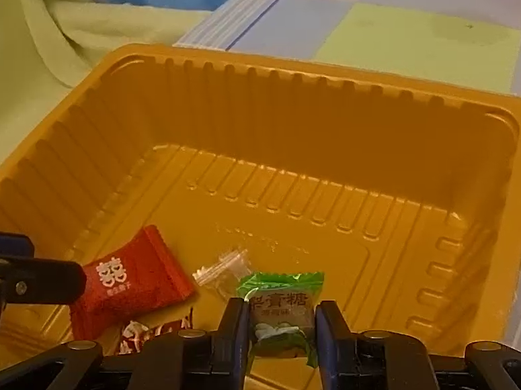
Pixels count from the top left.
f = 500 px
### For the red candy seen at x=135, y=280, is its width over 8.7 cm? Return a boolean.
false

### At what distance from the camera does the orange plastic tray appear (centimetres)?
27.2 cm

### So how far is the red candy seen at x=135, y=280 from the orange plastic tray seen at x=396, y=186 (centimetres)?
14.8 cm

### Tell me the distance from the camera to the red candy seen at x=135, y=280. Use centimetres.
24.7 cm

